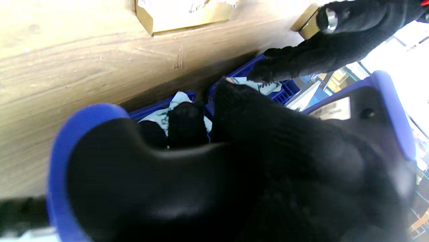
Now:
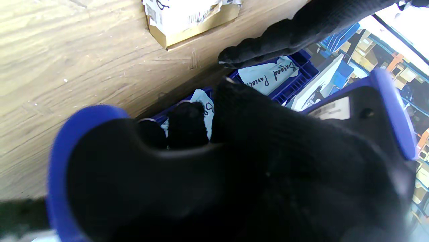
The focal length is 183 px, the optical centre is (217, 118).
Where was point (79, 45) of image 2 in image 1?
[50, 11]
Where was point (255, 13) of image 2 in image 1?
[246, 24]
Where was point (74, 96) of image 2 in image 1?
[35, 73]
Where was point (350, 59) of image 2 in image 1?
[326, 87]
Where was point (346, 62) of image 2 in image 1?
[322, 89]
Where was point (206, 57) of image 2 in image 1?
[192, 59]
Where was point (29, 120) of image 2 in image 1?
out of view
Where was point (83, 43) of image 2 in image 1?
[55, 10]
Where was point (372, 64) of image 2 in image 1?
hidden
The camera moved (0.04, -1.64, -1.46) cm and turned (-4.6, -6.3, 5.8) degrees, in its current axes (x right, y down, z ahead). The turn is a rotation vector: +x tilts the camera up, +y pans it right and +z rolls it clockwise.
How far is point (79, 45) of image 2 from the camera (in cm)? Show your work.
Same point in image 1: (50, 11)
Lens distortion: small
Corrected for the turn = (50, 11) rotated by (4.6, 6.3, -5.8) degrees = (67, 17)
Disparity in y = 17 − 45 = -28 px
Pixels from centre = 17 − 118 = -101 px
Depth = (focal length × move down − pixels from centre × move ahead) ÷ disparity = (183 × (-1.64) − (-101) × (-1.46)) ÷ (-28) = (-300.12 − 147.46) ÷ (-28) = -447.58 ÷ (-28) = 16.0 cm
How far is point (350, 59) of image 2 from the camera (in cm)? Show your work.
Same point in image 1: (326, 87)
Lens distortion: small
Corrected for the turn = (326, 87) rotated by (4.6, 6.3, -5.8) degrees = (353, 56)
Disparity in x = 353 − 350 = 3 px, too small to triangulate
Depth ≈ 98.9 cm
